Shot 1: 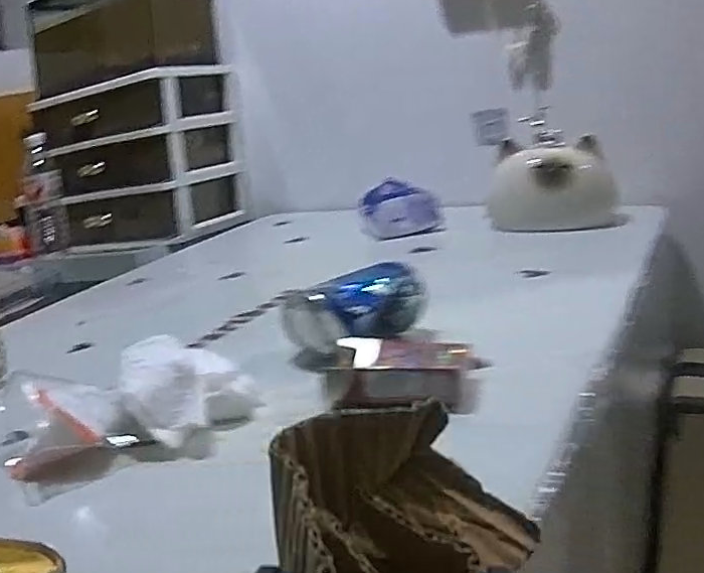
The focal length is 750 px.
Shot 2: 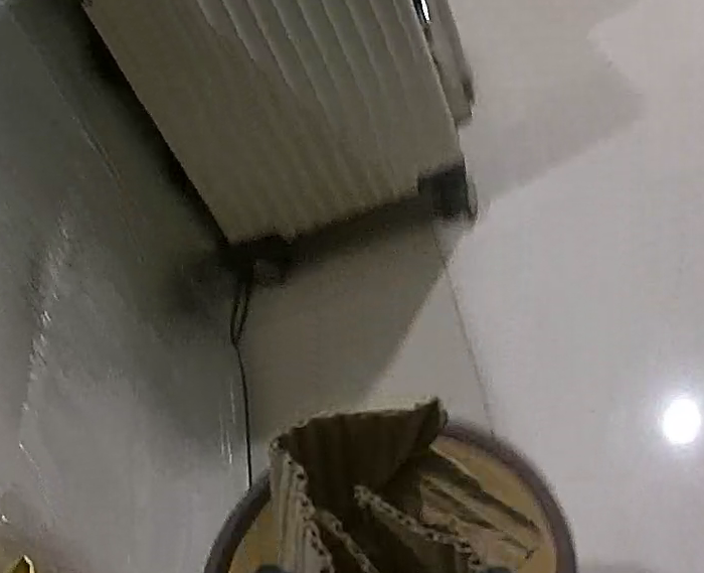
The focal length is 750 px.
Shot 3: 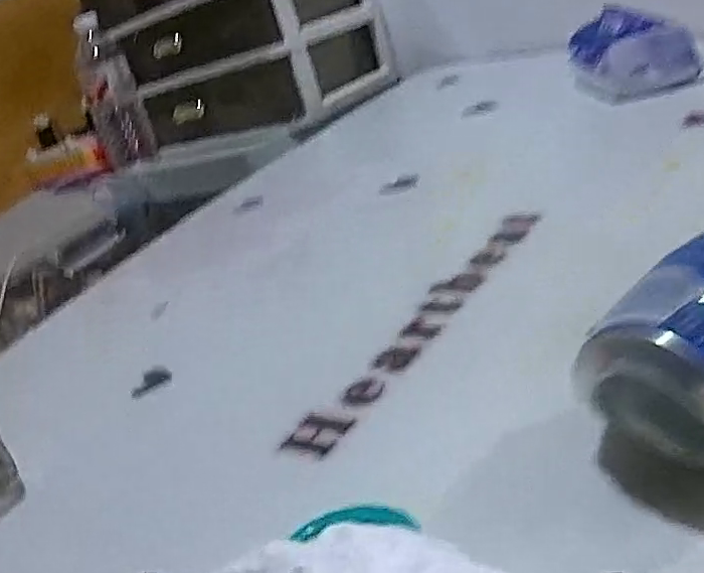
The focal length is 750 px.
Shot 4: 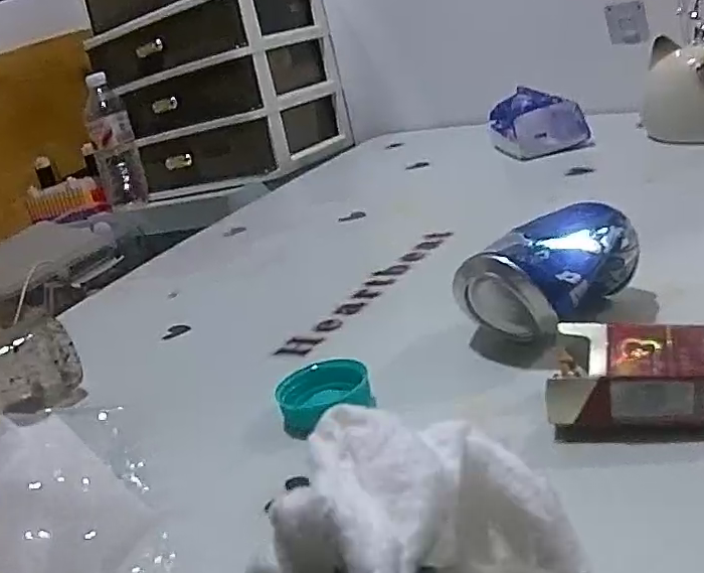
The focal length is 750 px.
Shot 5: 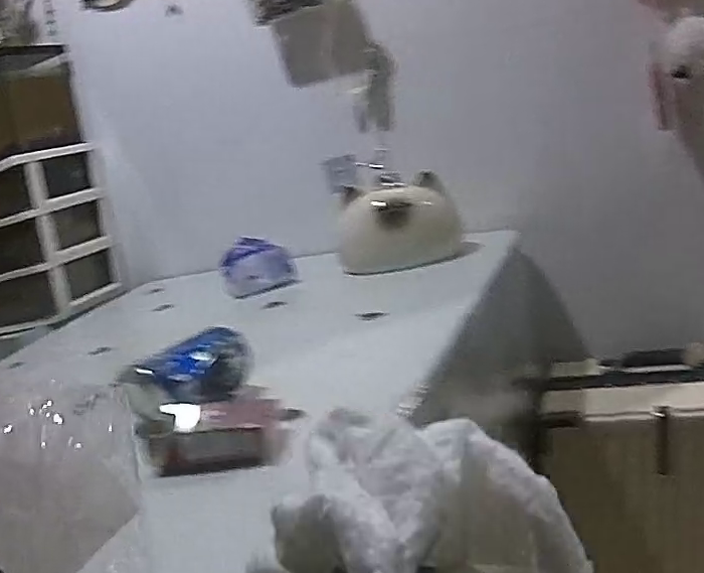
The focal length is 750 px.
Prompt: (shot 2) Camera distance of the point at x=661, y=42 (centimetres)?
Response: 117.4 cm

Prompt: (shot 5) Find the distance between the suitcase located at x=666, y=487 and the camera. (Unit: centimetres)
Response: 91.3 cm

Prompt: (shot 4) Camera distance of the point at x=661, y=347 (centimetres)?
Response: 31.2 cm

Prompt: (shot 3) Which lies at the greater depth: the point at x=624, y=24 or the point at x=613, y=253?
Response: the point at x=624, y=24

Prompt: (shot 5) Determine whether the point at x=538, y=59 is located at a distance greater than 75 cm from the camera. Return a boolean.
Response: true

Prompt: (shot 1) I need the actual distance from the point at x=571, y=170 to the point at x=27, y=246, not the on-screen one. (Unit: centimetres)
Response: 97.1 cm

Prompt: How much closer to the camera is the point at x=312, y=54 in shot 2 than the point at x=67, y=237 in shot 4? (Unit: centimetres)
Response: 22.7 cm

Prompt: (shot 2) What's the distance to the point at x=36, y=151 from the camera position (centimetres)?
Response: 62.6 cm

